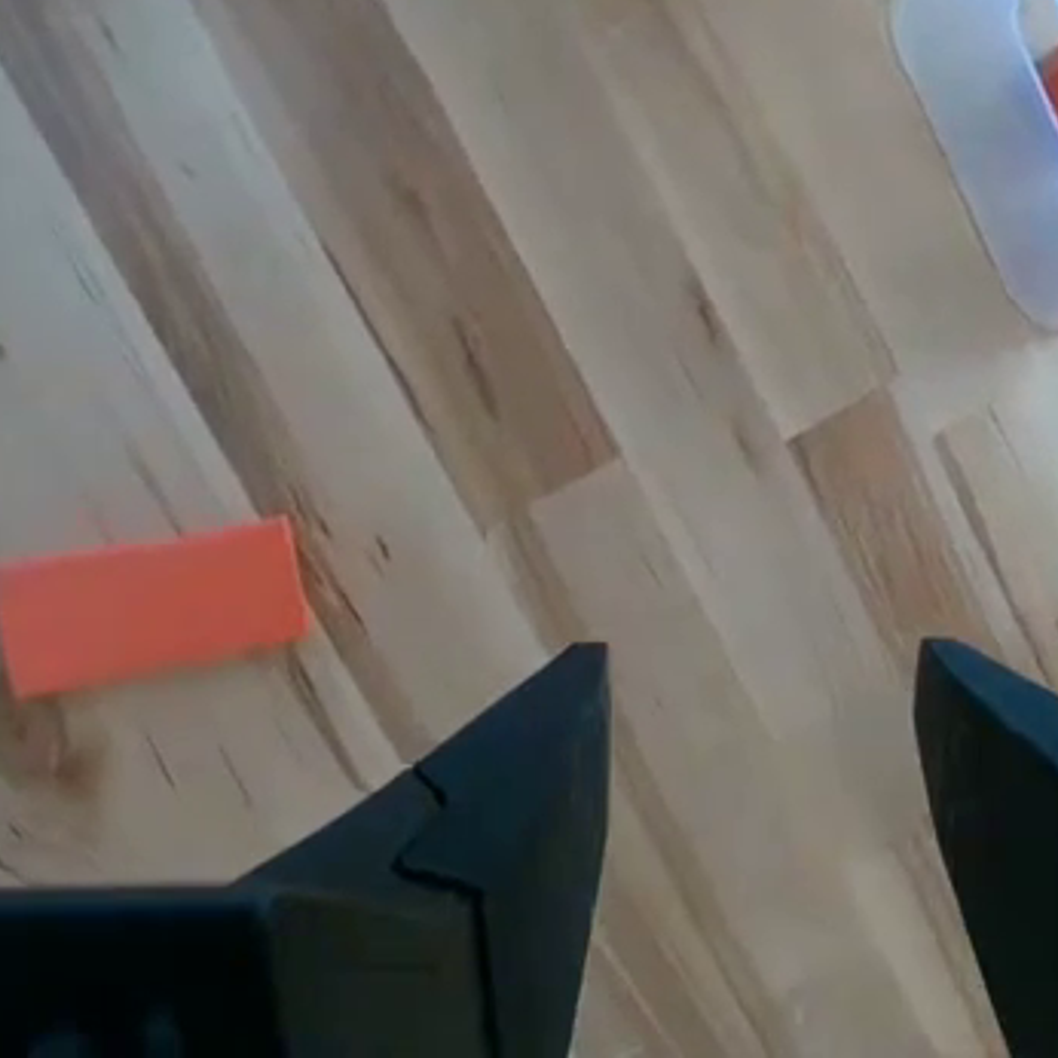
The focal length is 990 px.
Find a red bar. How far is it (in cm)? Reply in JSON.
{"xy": [154, 606], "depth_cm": 21.8}
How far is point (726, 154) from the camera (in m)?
0.286
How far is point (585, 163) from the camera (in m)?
0.271
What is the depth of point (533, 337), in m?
0.264
